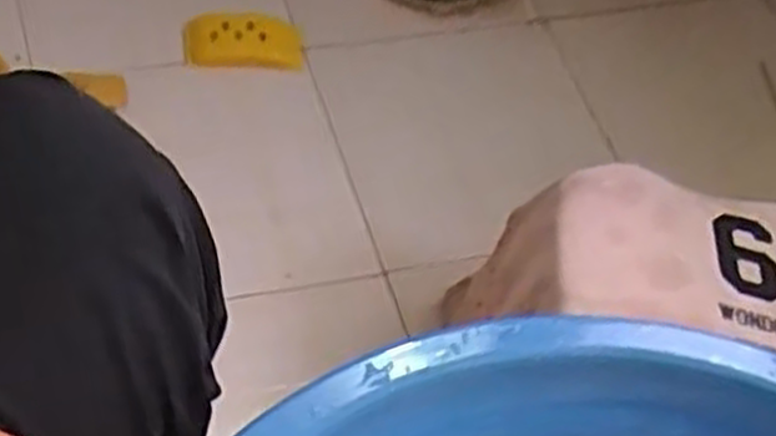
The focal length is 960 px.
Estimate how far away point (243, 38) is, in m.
1.035
